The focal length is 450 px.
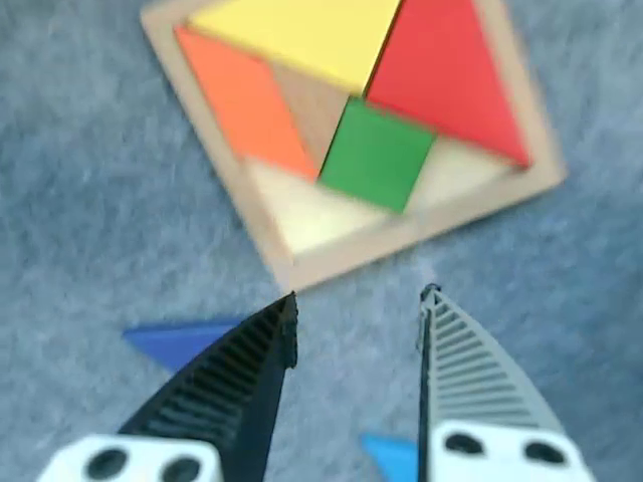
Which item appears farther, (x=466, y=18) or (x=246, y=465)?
(x=466, y=18)

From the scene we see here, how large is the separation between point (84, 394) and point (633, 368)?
0.830 ft

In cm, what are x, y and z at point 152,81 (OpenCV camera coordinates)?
(-6.6, -6.2, 17.7)

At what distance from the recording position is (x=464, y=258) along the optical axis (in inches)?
7.62

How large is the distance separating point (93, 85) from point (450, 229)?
0.504 feet

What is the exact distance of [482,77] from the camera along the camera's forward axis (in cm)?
16.5

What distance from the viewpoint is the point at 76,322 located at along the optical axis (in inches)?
8.08

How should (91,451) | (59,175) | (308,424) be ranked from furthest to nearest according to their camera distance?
(308,424) → (59,175) → (91,451)

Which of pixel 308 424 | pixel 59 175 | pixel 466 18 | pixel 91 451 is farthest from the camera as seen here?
pixel 308 424

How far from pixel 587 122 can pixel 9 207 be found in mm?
237

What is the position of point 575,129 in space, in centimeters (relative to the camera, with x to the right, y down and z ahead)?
(9.9, -4.4, 17.8)

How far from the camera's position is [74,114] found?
0.181 metres

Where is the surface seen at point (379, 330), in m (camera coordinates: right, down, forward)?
(0.026, 0.040, 0.203)

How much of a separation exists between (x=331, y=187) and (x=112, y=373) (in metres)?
0.135

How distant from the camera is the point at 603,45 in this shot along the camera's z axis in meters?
0.169

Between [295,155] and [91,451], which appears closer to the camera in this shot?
[91,451]

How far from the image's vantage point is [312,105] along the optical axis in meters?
0.168

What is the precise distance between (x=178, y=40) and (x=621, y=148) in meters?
0.174

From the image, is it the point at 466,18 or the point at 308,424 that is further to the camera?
the point at 308,424

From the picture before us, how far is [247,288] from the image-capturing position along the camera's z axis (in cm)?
19.9

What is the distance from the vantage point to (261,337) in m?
0.109

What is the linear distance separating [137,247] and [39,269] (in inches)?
1.77

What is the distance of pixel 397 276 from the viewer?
7.73 inches
